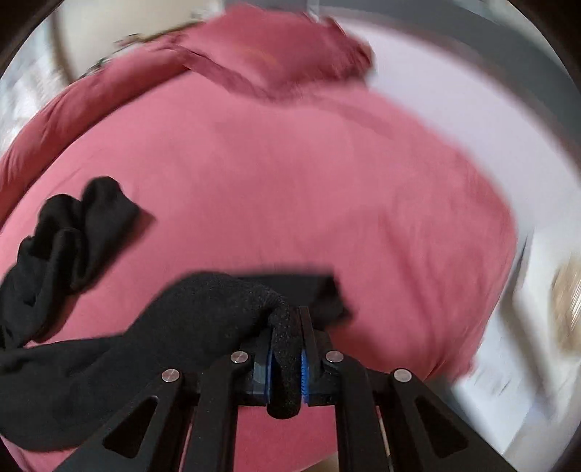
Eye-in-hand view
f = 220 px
sensor-to-bed located at <291, 182> distance	0.297 meters
the spot at pixel <134, 212> camera range	0.259 meters
nearer item, the spot at pixel <145, 258> vs the spot at pixel <350, 378>	The spot at pixel <350, 378>
camera range gap the spot at pixel <477, 241> over the spot at pixel <291, 348>	0.164 meters
more distant of the spot at pixel <394, 326> / the spot at pixel <151, 147>	The spot at pixel <151, 147>
